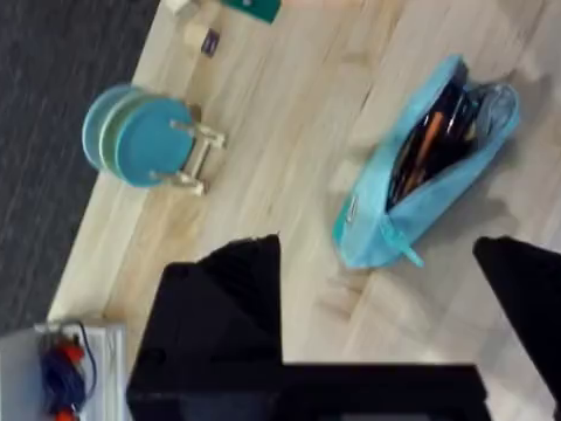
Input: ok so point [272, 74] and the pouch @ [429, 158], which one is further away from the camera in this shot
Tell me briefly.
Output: In this photo, of point [272, 74] and the pouch @ [429, 158], the more distant one is point [272, 74].
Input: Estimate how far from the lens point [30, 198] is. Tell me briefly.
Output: The camera is separated from point [30, 198] by 180.0 cm.
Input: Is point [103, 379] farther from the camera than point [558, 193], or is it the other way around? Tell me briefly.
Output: Seen from the camera, of point [103, 379] and point [558, 193] the further one is point [103, 379].
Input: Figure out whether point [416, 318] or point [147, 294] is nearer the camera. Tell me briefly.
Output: For point [147, 294] versus point [416, 318], closer to the camera is point [416, 318].
